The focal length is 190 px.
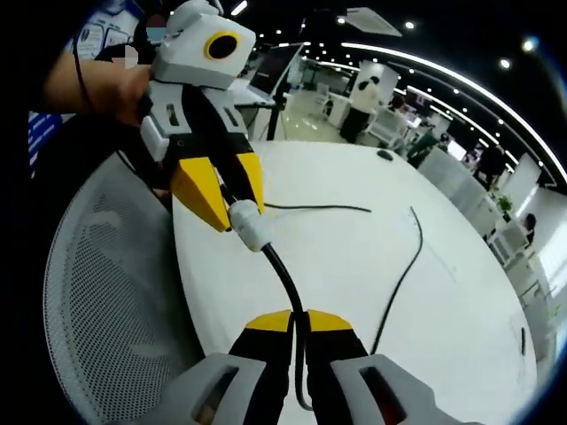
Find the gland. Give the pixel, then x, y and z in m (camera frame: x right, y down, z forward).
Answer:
[247,225], at (-0.025, 0.003, 0.106)

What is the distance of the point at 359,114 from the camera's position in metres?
3.003

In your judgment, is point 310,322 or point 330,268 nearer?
point 310,322

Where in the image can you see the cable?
[282, 274]

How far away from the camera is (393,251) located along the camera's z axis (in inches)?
15.21

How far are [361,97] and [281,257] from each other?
11.759ft

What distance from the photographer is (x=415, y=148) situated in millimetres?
2191

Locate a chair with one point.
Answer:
(105, 293)

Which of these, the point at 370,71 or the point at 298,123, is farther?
the point at 370,71

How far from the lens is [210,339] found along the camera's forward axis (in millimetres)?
190

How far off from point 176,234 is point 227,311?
167mm

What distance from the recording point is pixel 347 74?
4.472 meters

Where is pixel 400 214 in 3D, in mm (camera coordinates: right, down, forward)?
(332, -18, 509)

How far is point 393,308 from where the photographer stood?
0.915ft

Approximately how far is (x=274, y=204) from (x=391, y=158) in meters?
0.798

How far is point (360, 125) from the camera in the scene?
3150 millimetres

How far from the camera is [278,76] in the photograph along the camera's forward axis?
1.571 feet

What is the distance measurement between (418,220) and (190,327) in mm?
656

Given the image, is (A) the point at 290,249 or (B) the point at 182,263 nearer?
(B) the point at 182,263

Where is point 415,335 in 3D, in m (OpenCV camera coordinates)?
(0.229, 0.212, 0.241)
